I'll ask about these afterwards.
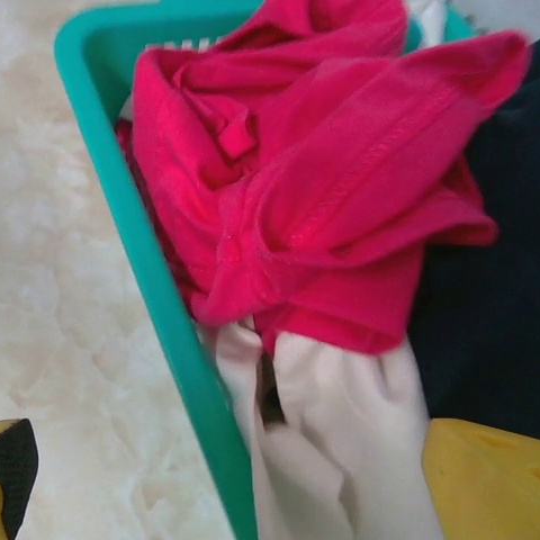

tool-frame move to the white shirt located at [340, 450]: 3 centimetres to the right, then 3 centimetres down, then 3 centimetres forward
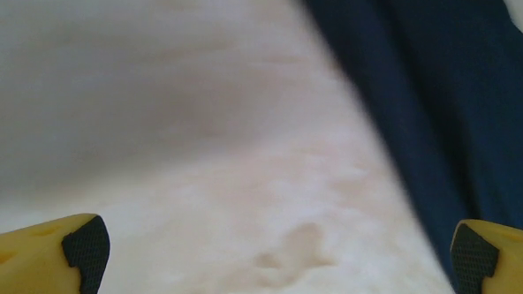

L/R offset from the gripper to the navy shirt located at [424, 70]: 10 centimetres to the right
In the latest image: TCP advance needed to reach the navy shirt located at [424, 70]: 15 centimetres
